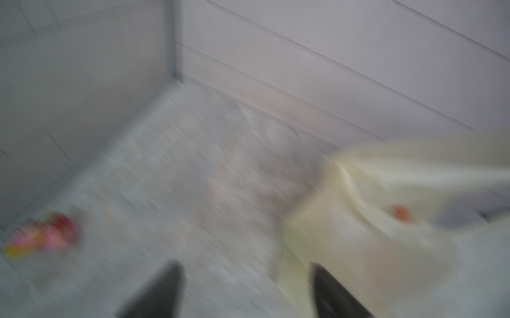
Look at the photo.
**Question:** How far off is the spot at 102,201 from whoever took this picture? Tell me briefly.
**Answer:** The spot at 102,201 appears at a camera distance of 11.9in.

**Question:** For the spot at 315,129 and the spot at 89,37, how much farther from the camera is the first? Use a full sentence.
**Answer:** Measured from the camera, the spot at 315,129 sits behind the spot at 89,37 by 11.8in.

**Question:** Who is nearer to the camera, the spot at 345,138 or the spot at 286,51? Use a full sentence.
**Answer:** Of the spot at 345,138 and the spot at 286,51, nearest the camera position is the spot at 286,51.

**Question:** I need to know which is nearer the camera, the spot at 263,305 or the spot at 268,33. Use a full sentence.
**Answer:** Of the spot at 263,305 and the spot at 268,33, the camera is closer to the spot at 263,305.

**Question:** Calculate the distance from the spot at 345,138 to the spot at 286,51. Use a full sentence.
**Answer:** The real-world distance between the spot at 345,138 and the spot at 286,51 is approximately 13.0in.

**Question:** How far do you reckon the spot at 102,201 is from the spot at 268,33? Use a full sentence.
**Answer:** Taking depth into account, the spot at 102,201 and the spot at 268,33 are 19.8in apart.

